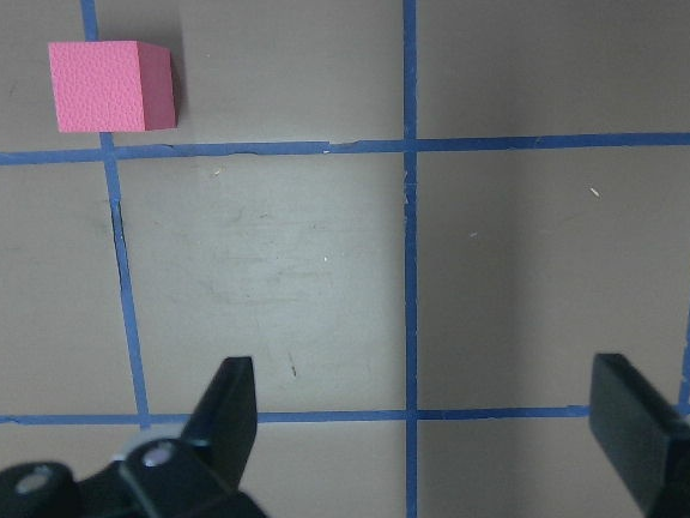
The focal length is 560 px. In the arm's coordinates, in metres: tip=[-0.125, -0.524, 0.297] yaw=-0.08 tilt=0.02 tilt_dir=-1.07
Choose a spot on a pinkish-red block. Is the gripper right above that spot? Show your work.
Pinkish-red block: at (113, 85)
Where the gripper would land: (401, 195)
Offset right in the image: about -0.194 m
Offset up in the image: about 0.087 m
Image right, in the arm's axes = (cos(yaw), sin(yaw)) = (cos(-0.08), sin(-0.08)) = (0.997, -0.080)
Image up, in the arm's axes = (-sin(yaw), cos(yaw)) = (0.080, 0.997)
Move = offset right * image right + offset up * image up = -0.194 * (0.997, -0.080) + 0.087 * (0.080, 0.997) = (-0.186, 0.102) m
New position = tip + move = (-0.125, -0.524) + (-0.186, 0.102) = (-0.311, -0.422) m
Length of the move = sqrt((-0.186)^2 + 0.102^2) = 0.212 m
Lined up (within 0.02 m)? 0.212 >= 0.02, so no
